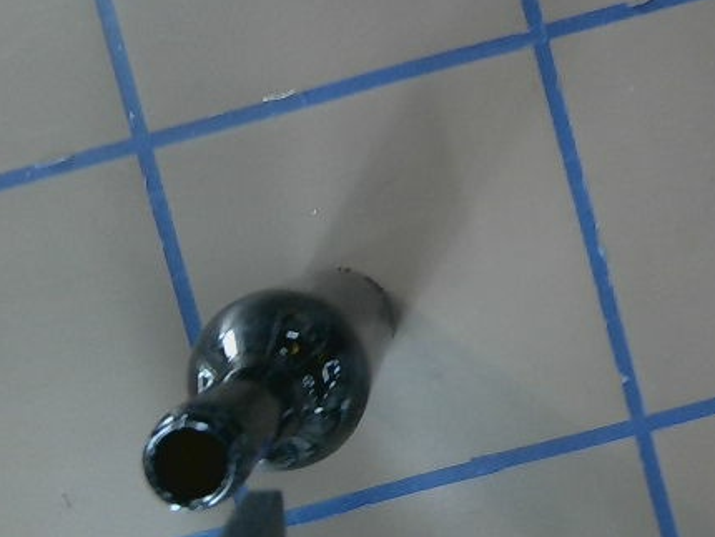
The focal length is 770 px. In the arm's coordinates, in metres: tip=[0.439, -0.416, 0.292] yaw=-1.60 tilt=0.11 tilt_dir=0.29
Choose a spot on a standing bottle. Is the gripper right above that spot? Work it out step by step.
Standing bottle: pixel (283, 381)
Where the gripper would land: (492, 327)
Offset right in the image ≈ -0.075 m
Offset up in the image ≈ 0.005 m (as if seen from straight overhead; perspective puts the point's pixel below the landing spot)
Image right, in the arm's axes = (cos(yaw), sin(yaw)) = (cos(-1.60), sin(-1.60)) = (-0.029, -1.000)
Image up, in the arm's axes = (-sin(yaw), cos(yaw)) = (1.000, -0.029)
Move = offset right · image right + offset up · image up = -0.075 · (-0.029, -1.000) + 0.005 · (1.000, -0.029) = (0.007, 0.075) m
New position = tip + move = (0.439, -0.416) + (0.007, 0.075) = (0.446, -0.341) m
Length of the move = √(0.007² + 0.075²) = 0.075 m
Lined up (within 0.02 m)? 0.075 ≥ 0.02, so no
